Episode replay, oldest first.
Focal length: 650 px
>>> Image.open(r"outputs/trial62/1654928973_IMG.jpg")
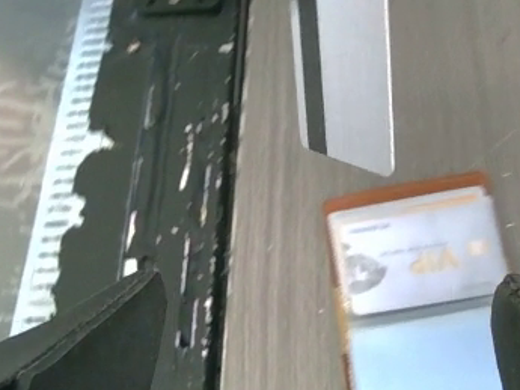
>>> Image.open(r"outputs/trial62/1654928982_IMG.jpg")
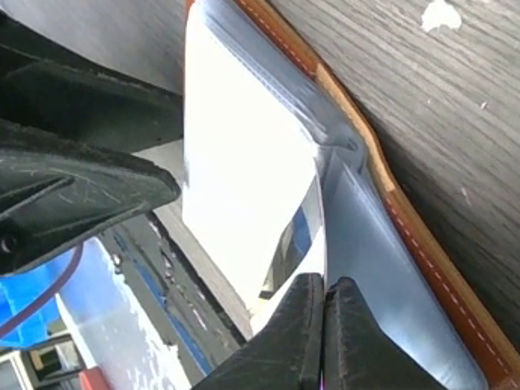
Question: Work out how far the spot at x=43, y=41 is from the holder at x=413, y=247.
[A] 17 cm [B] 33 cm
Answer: A

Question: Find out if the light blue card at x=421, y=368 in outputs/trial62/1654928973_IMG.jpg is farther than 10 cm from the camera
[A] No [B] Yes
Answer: B

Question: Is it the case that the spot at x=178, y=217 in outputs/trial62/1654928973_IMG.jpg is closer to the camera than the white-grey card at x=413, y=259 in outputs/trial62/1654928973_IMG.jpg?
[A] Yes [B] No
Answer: B

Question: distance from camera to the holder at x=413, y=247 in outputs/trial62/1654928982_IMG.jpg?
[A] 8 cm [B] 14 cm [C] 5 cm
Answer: B

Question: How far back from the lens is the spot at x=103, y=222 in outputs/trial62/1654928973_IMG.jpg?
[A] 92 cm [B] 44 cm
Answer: B

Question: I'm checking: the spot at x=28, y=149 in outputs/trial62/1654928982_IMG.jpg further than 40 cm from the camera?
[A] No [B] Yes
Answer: A

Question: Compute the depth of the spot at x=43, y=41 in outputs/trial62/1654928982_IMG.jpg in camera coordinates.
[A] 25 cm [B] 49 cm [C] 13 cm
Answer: A

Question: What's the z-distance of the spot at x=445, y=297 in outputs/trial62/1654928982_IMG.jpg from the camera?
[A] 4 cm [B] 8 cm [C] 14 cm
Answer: C

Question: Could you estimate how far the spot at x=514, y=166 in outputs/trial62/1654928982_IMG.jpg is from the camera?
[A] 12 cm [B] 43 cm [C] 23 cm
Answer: A

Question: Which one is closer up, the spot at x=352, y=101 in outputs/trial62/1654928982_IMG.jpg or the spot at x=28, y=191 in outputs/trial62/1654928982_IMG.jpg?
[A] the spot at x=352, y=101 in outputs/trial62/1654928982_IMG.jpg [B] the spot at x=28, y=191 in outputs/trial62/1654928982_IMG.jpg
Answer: A

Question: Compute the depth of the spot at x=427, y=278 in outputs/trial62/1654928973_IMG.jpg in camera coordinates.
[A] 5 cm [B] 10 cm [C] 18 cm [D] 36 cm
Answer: D

